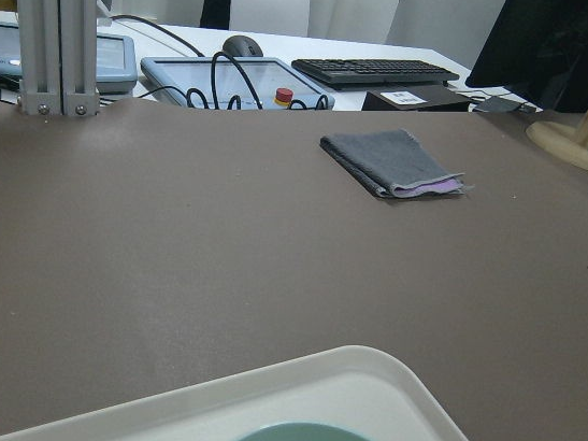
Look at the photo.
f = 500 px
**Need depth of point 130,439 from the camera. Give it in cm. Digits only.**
23.5

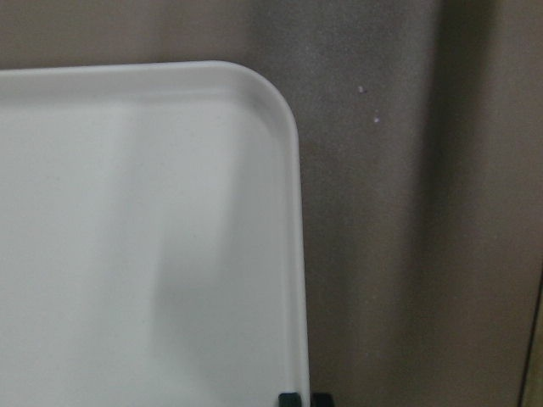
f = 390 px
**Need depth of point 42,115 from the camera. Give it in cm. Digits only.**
17.1

